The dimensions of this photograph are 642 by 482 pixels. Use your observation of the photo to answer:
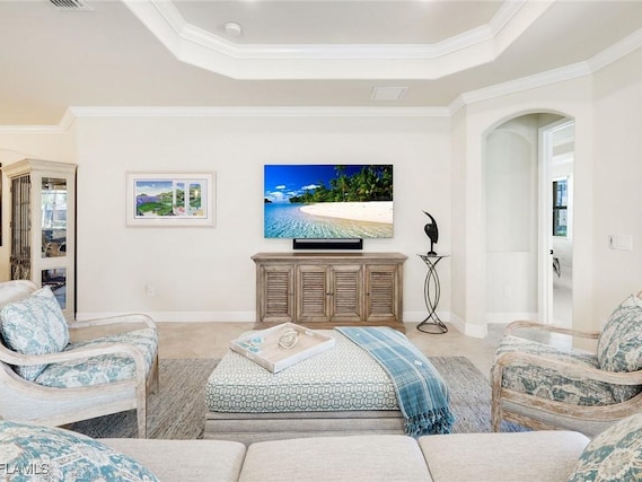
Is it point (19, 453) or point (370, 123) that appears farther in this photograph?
point (370, 123)

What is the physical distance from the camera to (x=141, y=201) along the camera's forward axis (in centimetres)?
440

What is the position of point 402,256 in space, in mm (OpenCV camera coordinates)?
(897, 172, 3921)

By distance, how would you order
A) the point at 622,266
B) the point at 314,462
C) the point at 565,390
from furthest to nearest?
the point at 622,266 > the point at 565,390 > the point at 314,462

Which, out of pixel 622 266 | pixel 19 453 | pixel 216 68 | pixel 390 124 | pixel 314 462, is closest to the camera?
pixel 19 453

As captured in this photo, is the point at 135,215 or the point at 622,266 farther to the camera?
the point at 135,215

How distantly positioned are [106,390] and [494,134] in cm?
453

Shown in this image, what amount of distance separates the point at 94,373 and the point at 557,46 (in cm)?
392

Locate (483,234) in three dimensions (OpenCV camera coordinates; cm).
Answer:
(178, -8, 387)

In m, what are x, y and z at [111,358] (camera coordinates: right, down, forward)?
(-1.18, 0.66, 2.07)

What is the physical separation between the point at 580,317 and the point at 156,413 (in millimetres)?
3541

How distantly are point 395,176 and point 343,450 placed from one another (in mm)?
3683

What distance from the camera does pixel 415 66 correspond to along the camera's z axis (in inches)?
135

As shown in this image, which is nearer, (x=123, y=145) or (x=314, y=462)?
(x=314, y=462)

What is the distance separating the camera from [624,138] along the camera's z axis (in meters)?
2.77

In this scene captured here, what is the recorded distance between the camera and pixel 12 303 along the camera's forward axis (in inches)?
80.1

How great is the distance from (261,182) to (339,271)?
1474mm

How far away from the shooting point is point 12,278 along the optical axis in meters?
4.79

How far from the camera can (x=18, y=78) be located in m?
3.57

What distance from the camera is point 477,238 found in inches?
152

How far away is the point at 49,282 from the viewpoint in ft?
14.2

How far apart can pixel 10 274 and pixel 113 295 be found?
166 cm

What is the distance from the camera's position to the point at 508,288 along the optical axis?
433 centimetres
